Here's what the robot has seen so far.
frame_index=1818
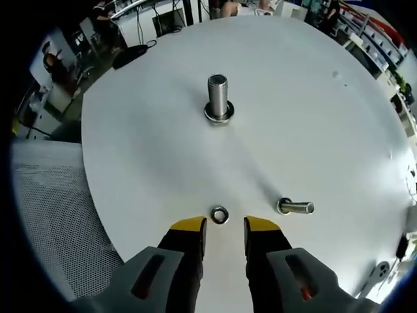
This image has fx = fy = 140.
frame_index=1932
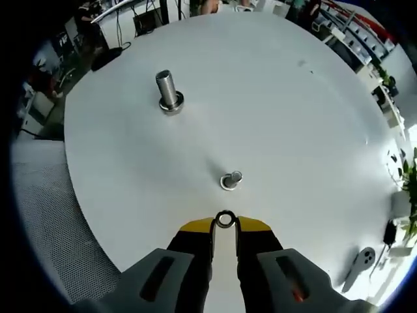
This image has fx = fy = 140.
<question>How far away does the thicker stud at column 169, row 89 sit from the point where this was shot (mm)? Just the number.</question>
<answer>143</answer>
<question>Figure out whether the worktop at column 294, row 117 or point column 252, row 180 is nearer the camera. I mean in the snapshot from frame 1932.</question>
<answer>point column 252, row 180</answer>
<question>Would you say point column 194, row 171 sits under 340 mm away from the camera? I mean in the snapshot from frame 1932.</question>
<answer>yes</answer>
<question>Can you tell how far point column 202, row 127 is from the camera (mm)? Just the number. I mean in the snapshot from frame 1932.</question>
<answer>182</answer>
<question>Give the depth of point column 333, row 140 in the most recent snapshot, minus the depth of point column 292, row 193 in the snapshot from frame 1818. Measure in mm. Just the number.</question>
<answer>58</answer>
